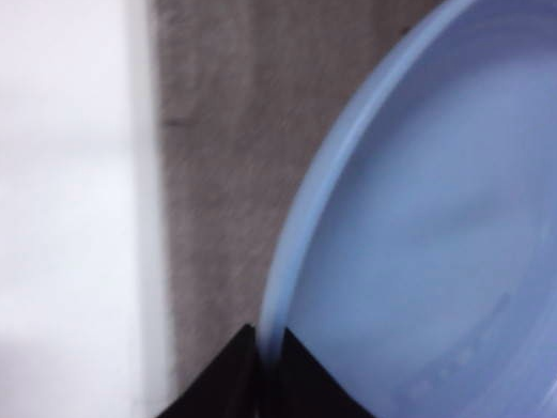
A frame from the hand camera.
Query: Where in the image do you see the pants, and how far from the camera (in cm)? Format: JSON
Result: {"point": null, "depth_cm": null}
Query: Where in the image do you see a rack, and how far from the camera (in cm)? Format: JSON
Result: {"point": null, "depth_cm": null}
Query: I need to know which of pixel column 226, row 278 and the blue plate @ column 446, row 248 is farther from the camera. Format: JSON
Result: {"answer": "pixel column 226, row 278"}
